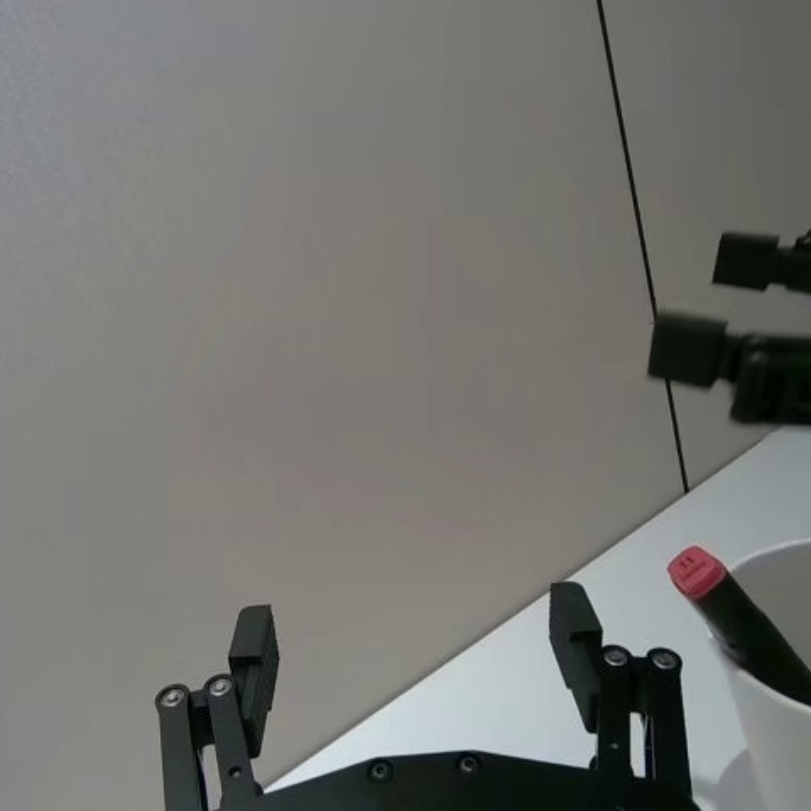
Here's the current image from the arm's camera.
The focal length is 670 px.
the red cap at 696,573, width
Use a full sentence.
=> For the red cap at 696,573, the width is 1.4 cm.
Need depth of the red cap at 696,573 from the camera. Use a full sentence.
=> The distance between the camera and the red cap at 696,573 comes out to 18.9 cm.
